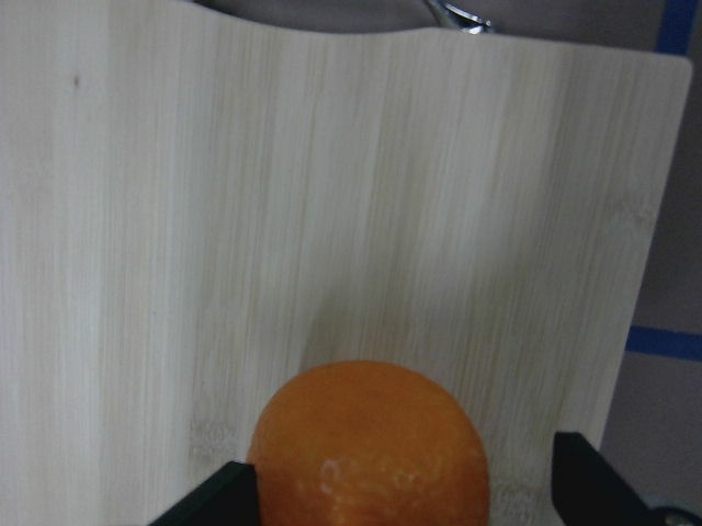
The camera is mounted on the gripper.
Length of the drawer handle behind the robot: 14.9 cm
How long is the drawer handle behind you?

The drawer handle behind me is 14.9 cm long.

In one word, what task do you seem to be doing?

Grasping

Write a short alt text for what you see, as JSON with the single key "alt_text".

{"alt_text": "An orange, round fruit on a pale wooden board, between dark gripper fingers"}

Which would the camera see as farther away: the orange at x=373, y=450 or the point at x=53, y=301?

The point at x=53, y=301.

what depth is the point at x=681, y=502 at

17.4 centimeters.

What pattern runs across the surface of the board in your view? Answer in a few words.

Fine, straight wood-grain lines

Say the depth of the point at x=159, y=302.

18.0 centimeters.

